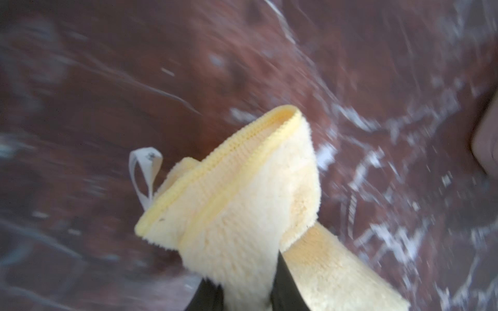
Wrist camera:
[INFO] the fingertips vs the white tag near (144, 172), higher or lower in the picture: lower
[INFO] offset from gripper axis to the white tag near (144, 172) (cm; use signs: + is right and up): (-6, 4)
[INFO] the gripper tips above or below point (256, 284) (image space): above
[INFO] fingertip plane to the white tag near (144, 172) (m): 0.02
